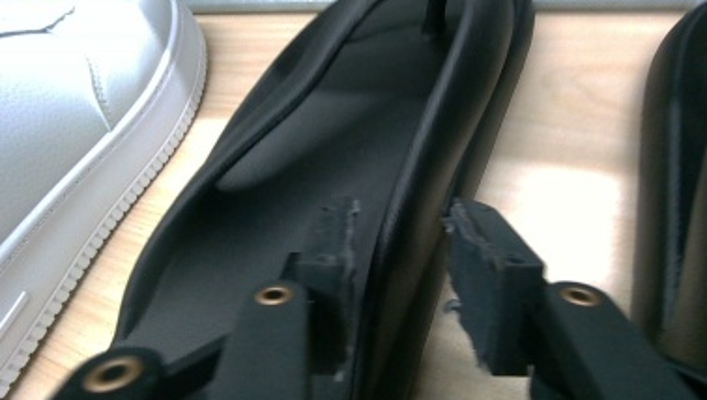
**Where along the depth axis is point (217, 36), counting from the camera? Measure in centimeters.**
I'd say 27.5 cm.

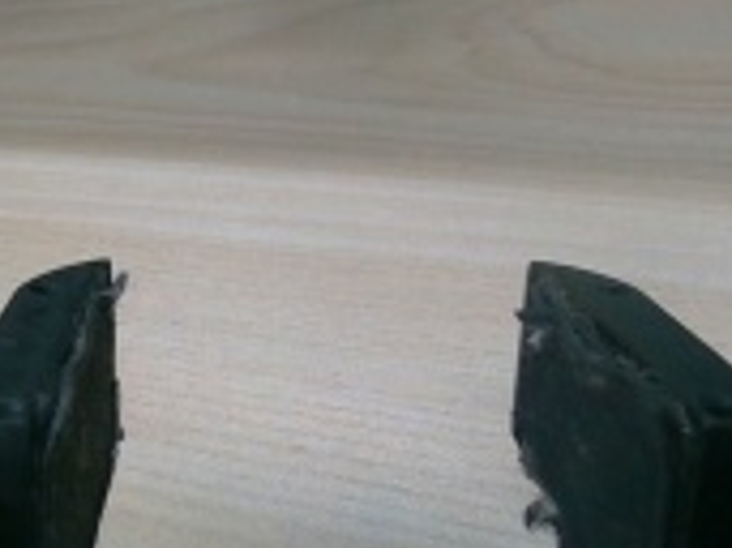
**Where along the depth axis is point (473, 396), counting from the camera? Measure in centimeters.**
I'd say 14.5 cm.

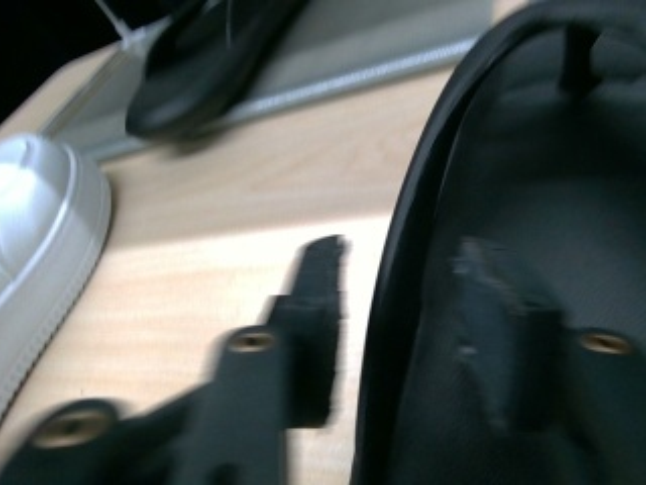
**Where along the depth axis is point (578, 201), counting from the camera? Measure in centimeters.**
I'd say 14.1 cm.

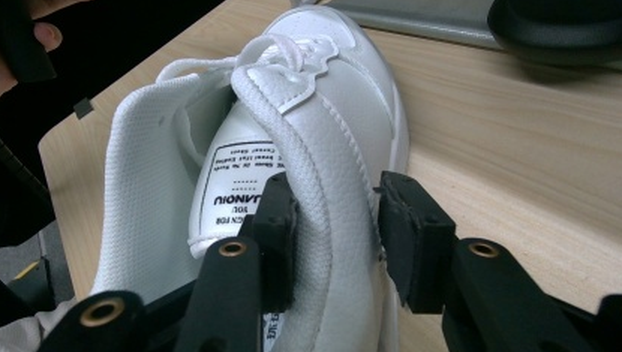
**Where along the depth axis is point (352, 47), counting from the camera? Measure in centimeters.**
I'd say 17.4 cm.

